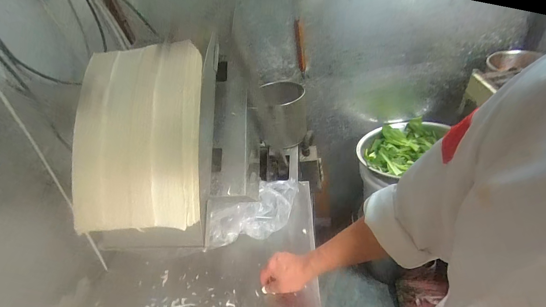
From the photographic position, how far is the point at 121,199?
44.0 centimetres

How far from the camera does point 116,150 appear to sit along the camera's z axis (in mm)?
455

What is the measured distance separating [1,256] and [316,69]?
0.920m

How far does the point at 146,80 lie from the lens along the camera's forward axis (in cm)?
45.5

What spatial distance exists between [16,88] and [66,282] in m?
0.444

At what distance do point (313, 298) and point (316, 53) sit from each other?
26.73 inches

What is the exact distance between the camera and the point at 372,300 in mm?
1178

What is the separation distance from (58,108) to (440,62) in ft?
3.302

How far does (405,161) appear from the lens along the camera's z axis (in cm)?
89.5

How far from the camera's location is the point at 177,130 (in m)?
0.468

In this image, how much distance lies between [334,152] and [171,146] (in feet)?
2.425

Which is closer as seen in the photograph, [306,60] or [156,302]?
[156,302]

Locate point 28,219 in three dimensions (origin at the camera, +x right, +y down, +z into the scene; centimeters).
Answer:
(-53.8, 14.6, 59.8)

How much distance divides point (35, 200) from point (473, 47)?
1.196 metres

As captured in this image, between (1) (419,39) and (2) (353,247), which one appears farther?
(1) (419,39)

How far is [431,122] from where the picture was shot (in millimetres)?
938

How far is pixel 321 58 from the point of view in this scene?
2.826 ft

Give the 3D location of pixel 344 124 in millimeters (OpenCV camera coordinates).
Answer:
(271, -109, 1029)

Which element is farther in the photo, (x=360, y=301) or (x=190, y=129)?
(x=360, y=301)

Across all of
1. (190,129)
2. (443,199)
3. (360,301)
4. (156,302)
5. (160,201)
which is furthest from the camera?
(360,301)

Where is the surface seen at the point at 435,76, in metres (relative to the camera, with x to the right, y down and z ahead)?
(0.515, -0.243, 0.859)

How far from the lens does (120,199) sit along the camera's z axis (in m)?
0.440

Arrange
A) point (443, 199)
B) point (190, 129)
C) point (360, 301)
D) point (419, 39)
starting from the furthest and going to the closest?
point (360, 301)
point (419, 39)
point (190, 129)
point (443, 199)
